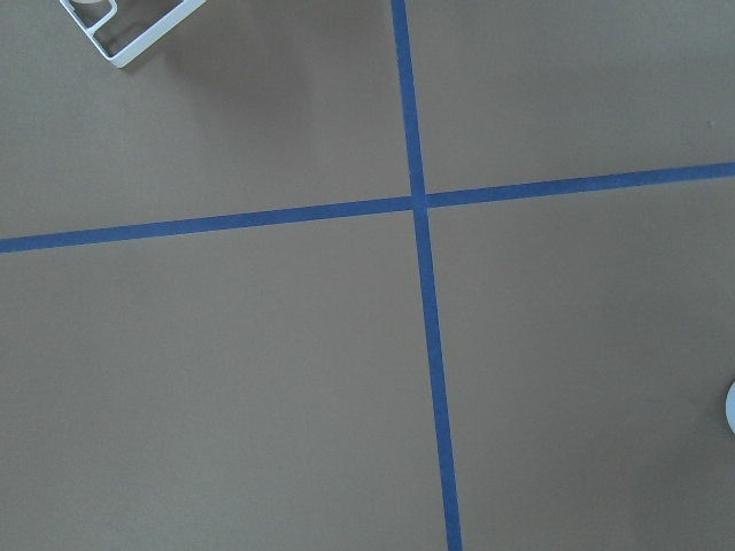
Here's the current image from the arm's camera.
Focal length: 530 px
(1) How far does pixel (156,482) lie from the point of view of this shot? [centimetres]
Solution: 37.8 cm from the camera.
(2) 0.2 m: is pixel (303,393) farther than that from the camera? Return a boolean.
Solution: true
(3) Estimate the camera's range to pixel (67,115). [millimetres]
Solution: It's about 385 mm away.
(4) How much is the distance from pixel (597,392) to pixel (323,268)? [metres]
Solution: Best guess: 0.208 m.
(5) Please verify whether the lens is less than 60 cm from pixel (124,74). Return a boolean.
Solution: true
